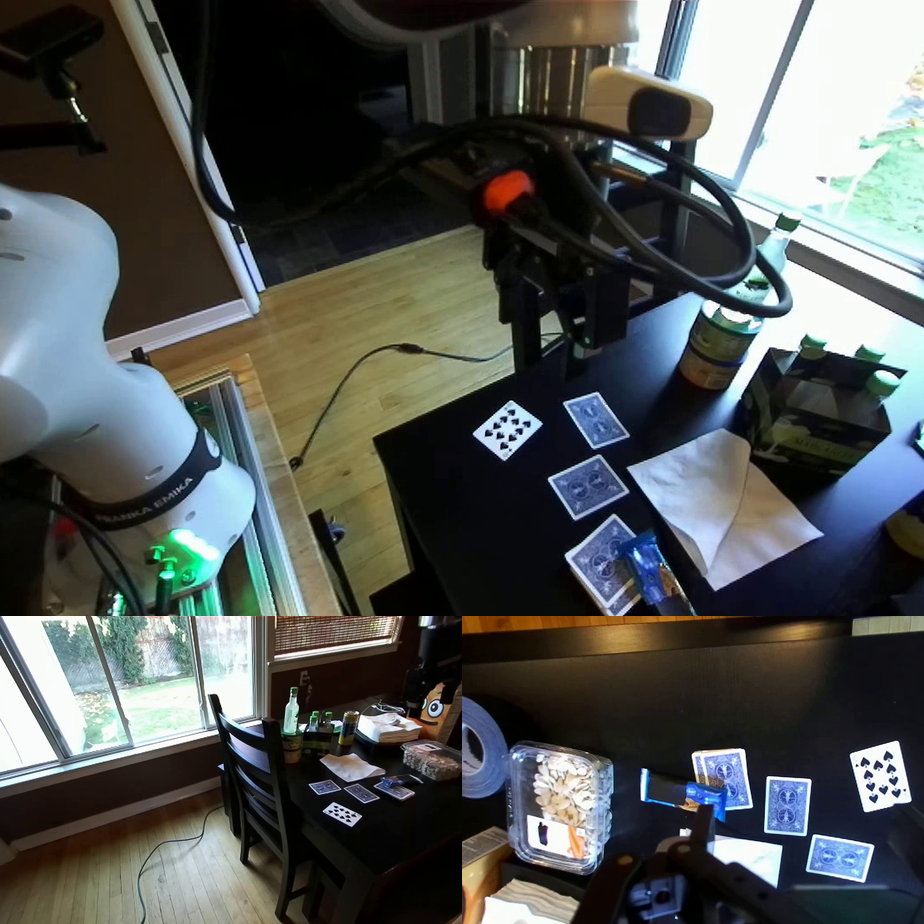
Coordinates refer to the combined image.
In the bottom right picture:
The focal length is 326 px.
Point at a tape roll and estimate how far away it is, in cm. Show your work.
Position in the image: (488, 749)
Endpoints: (481, 707), (481, 798)
Span in pixels = 798 − 707 = 91 px
Actual span ≈ 14.1 cm
Depth = focal length × actual span ÷ span in pixels = 326 × 14.1 ÷ 91 = 50.5 cm
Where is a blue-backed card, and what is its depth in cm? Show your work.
Position in the image: (788, 806)
Endpoints: (785, 834), (789, 777)
Span in pixels = √((789 − 785)² + (834 − 777)²) = 57 px
Actual span ≈ 8.8 cm
Depth = focal length × actual span ÷ span in pixels = 326 × 8.8 ÷ 57 = 50.3 cm
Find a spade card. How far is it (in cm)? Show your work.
Position in the image: (881, 776)
Endpoints: (873, 747), (888, 807)
Span in pixels = √((888 − 873)² + (807 − 747)²) = 62 px
Actual span ≈ 8.8 cm
Depth = focal length × actual span ÷ span in pixels = 326 × 8.8 ÷ 62 = 46.3 cm
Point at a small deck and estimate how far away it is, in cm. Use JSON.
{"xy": [736, 767], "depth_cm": 47.1}
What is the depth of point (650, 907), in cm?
11.3
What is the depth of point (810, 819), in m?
0.482
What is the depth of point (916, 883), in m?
0.481
